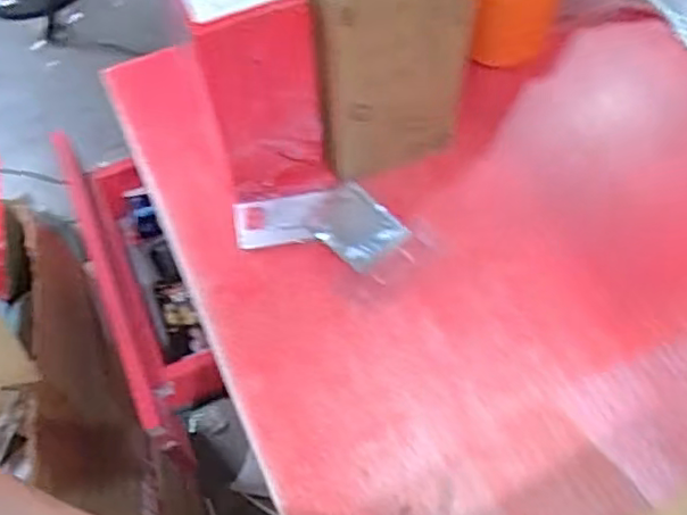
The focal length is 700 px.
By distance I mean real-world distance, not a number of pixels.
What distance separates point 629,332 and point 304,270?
340 mm

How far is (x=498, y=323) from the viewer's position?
2.320 feet

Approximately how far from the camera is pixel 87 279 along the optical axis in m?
0.921

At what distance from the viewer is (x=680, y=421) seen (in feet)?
2.140

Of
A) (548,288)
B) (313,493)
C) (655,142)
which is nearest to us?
(313,493)

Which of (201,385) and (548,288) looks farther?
(201,385)

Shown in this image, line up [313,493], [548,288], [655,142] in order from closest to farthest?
[313,493]
[548,288]
[655,142]

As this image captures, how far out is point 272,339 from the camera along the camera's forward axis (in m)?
0.722

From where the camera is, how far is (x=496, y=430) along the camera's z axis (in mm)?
655

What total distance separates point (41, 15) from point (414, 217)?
2.143 meters

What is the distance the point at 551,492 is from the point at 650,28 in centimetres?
61.6

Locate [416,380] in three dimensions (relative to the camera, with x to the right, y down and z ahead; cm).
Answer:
(7.2, 12.2, 68.5)

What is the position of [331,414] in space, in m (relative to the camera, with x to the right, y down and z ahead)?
(-0.012, 0.153, 0.673)

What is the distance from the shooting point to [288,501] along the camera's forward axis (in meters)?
0.626

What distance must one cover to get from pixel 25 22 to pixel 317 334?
2.220 m

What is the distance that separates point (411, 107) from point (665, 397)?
1.250 feet

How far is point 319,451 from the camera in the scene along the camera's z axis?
653 mm

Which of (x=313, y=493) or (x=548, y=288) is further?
(x=548, y=288)

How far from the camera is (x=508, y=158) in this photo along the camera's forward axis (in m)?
0.817

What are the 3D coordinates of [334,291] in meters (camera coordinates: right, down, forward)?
(-0.009, 0.037, 0.741)

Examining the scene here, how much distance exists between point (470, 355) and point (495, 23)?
38.1cm

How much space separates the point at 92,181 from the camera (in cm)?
95.6

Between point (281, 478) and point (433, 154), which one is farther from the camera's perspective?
point (433, 154)
